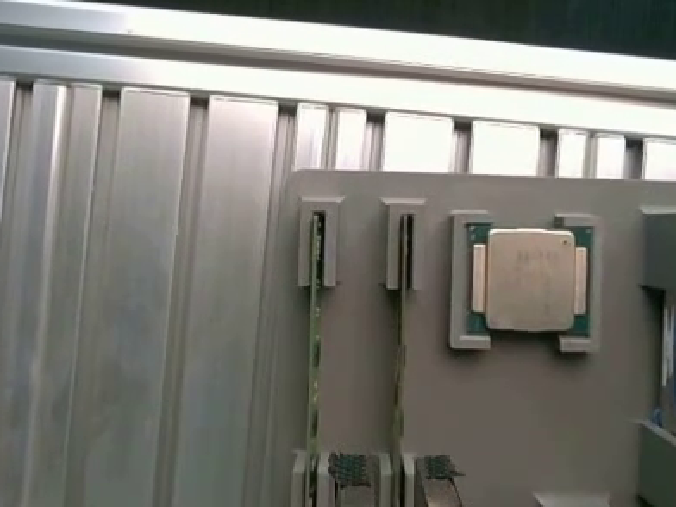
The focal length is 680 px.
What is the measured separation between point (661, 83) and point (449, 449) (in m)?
0.192

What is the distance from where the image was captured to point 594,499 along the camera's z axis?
0.991 ft

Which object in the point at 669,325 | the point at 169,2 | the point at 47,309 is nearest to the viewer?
the point at 669,325

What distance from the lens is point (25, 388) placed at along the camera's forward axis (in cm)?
31.1

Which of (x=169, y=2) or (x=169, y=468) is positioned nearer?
(x=169, y=468)

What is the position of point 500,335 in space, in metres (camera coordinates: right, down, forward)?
(0.072, 0.036, 0.299)

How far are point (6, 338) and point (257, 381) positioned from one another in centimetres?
11.5

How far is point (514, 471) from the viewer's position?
0.992ft

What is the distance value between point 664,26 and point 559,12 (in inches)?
7.57

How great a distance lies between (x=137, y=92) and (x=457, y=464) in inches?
8.64

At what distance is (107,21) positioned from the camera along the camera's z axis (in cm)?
30.4

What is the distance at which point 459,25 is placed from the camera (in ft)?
3.787

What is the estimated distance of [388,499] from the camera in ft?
0.943

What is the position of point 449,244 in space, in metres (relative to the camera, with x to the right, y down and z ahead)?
(0.049, -0.004, 0.298)

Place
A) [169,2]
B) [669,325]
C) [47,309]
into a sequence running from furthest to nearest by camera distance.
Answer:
[169,2] > [47,309] > [669,325]

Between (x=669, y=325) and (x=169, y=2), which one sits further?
(x=169, y=2)

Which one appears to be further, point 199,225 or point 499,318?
point 199,225

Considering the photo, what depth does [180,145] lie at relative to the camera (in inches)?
12.11

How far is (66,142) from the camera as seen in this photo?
1.010 feet

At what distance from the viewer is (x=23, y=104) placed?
31.0 centimetres

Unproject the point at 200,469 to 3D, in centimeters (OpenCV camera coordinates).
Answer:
(-6.1, 9.7, 31.1)

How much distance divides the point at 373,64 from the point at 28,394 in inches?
8.46

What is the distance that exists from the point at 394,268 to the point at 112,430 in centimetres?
14.7
